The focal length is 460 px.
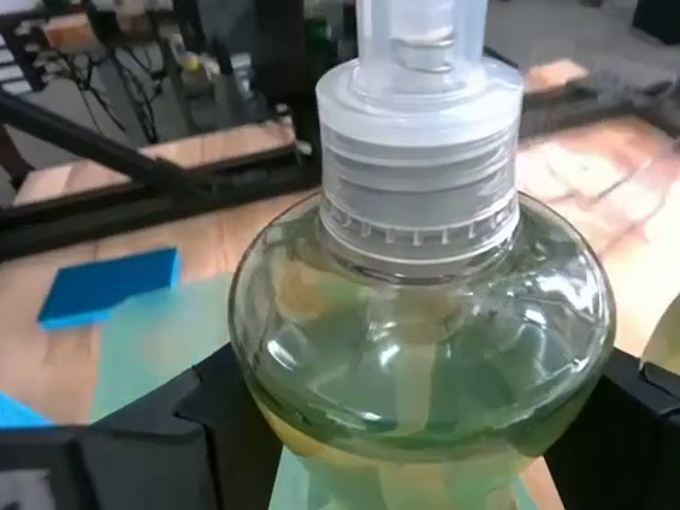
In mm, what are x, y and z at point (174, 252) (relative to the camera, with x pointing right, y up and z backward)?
(-148, 2, -426)

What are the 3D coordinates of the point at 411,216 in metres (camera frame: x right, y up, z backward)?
(0.011, 0.006, -0.067)

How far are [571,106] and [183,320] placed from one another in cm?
48.6

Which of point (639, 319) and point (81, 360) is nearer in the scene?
point (639, 319)

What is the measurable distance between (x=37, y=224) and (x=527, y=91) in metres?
0.585

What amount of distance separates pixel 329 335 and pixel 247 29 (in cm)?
21.6

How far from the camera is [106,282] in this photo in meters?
0.410

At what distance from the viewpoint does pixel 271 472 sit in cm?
8.6

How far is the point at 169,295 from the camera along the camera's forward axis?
39.5cm

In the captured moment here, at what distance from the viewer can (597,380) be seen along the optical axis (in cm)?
6.5

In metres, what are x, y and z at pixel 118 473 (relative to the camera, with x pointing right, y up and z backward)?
(-0.020, -0.019, -0.042)

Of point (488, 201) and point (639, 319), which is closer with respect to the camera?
point (488, 201)

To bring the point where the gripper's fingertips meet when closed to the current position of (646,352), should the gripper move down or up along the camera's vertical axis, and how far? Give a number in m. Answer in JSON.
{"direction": "down", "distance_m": 0.033}

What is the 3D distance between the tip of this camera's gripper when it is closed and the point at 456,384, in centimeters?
4.0

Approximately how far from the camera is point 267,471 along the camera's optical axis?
83mm

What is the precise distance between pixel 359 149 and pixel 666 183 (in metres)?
0.476

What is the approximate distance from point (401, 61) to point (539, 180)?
0.433m

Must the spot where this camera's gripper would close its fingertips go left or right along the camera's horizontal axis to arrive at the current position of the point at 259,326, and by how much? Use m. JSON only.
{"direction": "left", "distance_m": 0.031}

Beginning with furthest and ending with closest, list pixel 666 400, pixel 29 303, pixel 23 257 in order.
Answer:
pixel 23 257, pixel 29 303, pixel 666 400

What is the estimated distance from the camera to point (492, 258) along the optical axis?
0.238 ft

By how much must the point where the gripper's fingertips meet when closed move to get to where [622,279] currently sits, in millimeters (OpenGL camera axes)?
(201, -1, -233)

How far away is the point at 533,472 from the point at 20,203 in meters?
0.599

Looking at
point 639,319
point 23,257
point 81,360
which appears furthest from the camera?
point 23,257

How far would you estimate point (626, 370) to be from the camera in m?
0.069

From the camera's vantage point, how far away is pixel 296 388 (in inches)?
2.82

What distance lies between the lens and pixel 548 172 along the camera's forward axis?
1.507ft

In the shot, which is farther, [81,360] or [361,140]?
[81,360]
